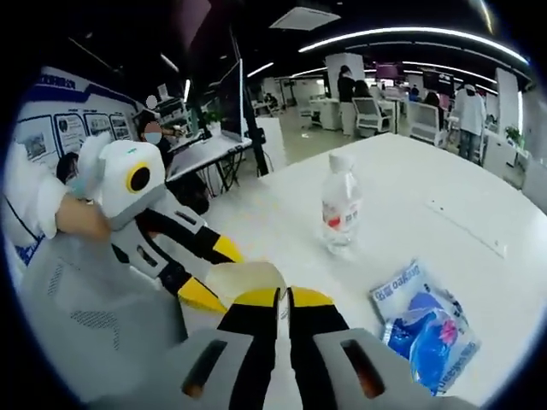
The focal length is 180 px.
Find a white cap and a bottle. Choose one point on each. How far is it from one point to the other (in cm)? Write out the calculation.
White cap: at (340, 162), depth ≈ 21.7 cm
Bottle: at (343, 196), depth ≈ 23.5 cm
Gap in the image plane ≈ 4.4 cm
Depth gap = 23.5 - 21.7 = 1.8 cm
Distance = sqrt(gap in the image plane^2 + depth gap^2) = sqrt(4.4^2 + 1.8^2) = 4.8 cm
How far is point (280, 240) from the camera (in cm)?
35.7
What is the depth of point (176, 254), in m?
0.367
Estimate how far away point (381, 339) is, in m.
0.162
